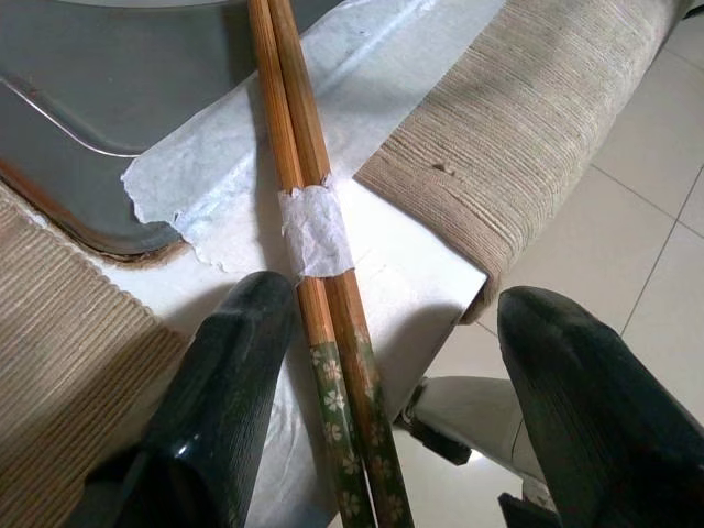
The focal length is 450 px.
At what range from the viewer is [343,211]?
12.7cm

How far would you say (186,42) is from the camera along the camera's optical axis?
14.2cm

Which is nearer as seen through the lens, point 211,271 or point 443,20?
point 211,271

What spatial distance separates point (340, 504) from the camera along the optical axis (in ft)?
0.299

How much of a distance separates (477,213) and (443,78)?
0.167 feet

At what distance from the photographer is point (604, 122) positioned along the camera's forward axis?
16.3 centimetres

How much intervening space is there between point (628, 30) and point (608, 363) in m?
0.166

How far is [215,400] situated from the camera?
60mm

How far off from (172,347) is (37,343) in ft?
0.096

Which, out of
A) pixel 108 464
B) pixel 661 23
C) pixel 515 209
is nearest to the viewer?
pixel 108 464

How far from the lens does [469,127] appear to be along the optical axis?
0.141 m

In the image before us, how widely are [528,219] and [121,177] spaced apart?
11.8cm

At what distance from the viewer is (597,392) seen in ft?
0.208

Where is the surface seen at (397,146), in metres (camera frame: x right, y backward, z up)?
(0.013, -0.135, 0.036)

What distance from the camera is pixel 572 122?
0.499ft

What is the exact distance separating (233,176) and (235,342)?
65mm

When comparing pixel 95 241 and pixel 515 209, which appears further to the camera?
pixel 515 209

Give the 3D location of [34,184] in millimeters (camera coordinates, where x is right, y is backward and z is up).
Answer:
(-83, -115, 21)

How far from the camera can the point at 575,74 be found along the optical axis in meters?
0.158

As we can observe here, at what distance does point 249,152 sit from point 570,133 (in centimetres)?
10.7

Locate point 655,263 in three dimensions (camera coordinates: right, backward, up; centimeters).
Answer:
(69.5, -101.9, 0.3)

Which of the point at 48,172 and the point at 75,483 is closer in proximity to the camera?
the point at 75,483

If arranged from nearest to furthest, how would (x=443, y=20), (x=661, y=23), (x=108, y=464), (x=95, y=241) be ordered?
(x=108, y=464)
(x=95, y=241)
(x=443, y=20)
(x=661, y=23)
